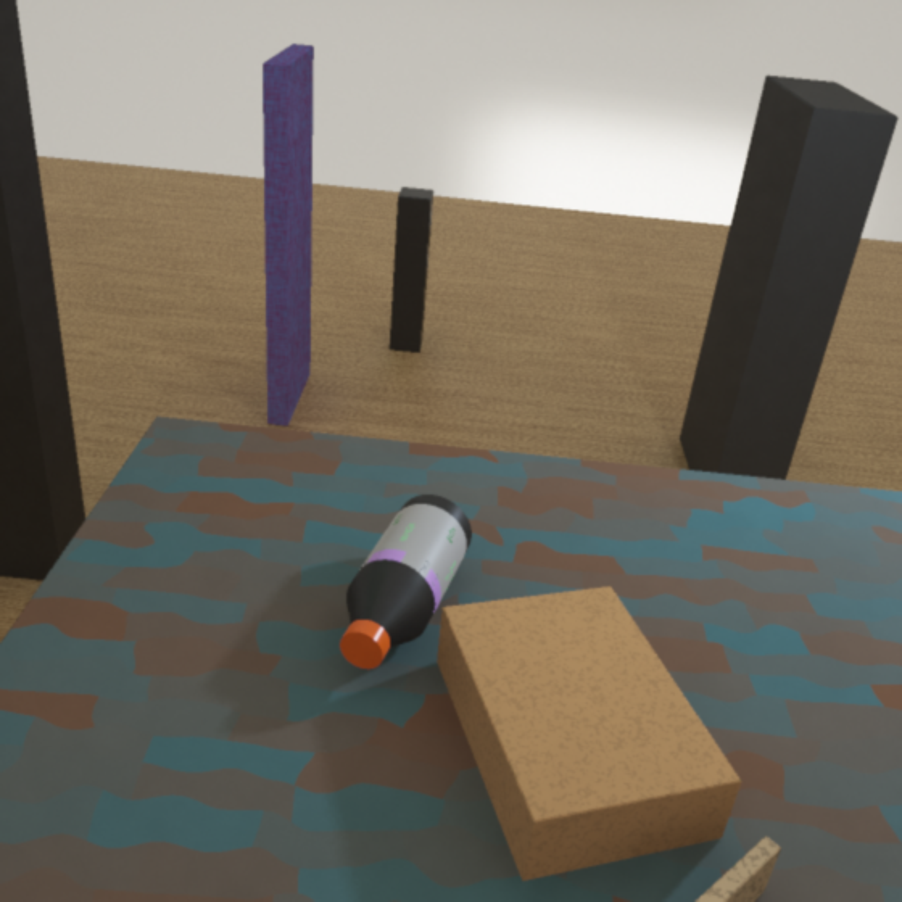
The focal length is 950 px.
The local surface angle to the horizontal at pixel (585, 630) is 0 deg.
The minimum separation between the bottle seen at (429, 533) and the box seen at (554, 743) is 0.5 inches.
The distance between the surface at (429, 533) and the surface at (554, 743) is 7.7 inches.
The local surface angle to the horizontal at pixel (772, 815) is 0 deg.
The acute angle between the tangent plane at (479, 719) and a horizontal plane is 90 deg.
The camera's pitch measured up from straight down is 60 deg.
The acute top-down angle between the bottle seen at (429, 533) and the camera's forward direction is 15 deg.
